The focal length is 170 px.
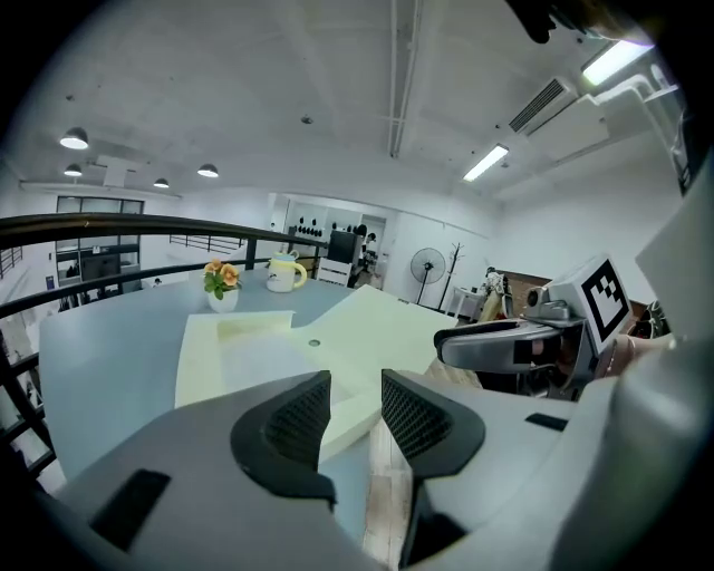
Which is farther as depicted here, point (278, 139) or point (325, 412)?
point (278, 139)

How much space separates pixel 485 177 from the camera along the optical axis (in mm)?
2796

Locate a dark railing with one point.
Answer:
(112, 229)

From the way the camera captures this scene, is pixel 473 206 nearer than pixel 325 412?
No

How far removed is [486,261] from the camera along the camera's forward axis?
349.5 centimetres

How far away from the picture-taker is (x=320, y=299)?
0.75m

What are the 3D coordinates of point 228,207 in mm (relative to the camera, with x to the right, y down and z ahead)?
(-3869, -2418, 4080)

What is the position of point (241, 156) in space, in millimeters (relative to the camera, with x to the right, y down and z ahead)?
(-3246, -3720, 3484)

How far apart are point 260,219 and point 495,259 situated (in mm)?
6218

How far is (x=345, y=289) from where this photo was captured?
102.9 cm

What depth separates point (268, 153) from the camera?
3510mm

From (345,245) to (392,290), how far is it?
2044mm

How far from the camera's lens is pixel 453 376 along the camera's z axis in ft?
5.08

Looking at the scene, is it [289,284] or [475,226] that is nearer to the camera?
[289,284]

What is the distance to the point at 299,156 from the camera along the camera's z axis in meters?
3.52

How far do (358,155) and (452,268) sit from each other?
11.437 ft

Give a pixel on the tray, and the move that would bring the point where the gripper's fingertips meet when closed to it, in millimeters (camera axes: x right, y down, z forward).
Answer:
[257, 351], offset (-211, 78, 194)

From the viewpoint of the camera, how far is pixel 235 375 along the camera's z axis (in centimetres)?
22.9

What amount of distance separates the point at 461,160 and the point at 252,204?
531.6cm
